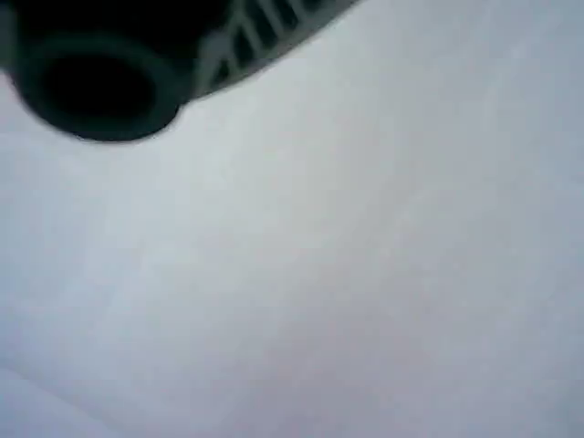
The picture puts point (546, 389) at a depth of 312 mm.
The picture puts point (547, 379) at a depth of 313 mm.
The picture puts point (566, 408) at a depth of 310 mm.
